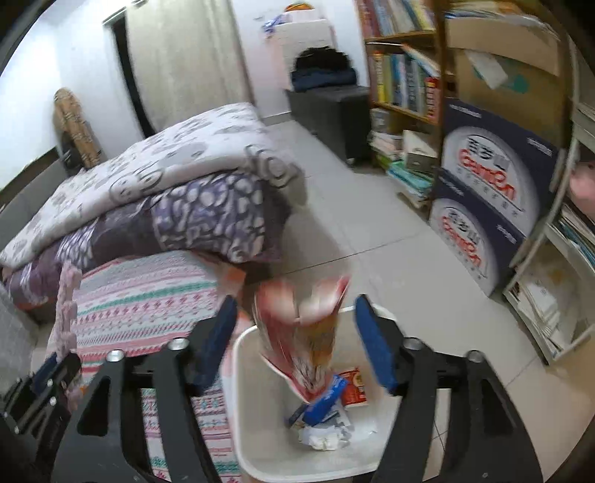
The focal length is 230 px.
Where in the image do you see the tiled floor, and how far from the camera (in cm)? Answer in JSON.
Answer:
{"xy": [372, 223], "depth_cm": 82.2}

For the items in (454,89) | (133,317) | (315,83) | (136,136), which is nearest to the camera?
(133,317)

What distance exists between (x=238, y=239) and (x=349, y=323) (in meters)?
0.29

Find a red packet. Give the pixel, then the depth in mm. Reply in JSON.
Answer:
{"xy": [353, 386], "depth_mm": 397}

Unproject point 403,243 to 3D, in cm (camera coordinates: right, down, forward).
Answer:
(35.9, 0.0, 72.4)

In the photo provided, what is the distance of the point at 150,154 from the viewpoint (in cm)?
83.2

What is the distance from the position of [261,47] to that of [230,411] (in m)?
2.61

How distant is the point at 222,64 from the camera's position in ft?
5.51

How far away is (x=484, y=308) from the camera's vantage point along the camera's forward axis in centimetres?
47.6

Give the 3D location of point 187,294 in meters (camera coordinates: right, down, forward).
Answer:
(-0.200, 0.094, 0.376)

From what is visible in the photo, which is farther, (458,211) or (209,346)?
(458,211)

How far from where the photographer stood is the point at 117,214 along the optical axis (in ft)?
1.60

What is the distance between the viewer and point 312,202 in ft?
3.23

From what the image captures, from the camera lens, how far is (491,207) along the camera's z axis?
43.0 centimetres

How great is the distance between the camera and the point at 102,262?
0.48m

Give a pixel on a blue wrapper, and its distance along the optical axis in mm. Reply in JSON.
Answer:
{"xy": [324, 401], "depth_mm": 362}

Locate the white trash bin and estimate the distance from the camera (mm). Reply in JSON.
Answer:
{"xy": [245, 409], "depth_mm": 230}

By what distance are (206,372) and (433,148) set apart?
88.9 cm

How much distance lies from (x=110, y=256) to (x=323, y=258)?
0.66m

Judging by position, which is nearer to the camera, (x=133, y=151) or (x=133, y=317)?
(x=133, y=317)

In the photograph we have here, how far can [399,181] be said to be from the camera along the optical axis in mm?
809
